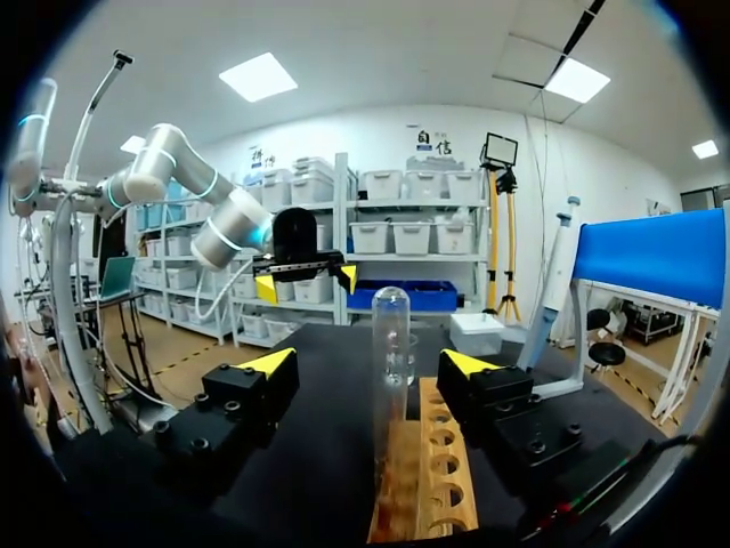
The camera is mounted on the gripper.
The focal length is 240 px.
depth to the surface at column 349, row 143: 7.8 feet
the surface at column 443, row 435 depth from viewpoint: 0.5 feet
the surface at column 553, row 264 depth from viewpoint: 0.8 feet
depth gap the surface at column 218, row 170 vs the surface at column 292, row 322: 2.0 feet
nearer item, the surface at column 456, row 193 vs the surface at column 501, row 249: the surface at column 456, row 193
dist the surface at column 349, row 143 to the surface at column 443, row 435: 8.7 feet
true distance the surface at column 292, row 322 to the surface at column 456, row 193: 5.8 feet
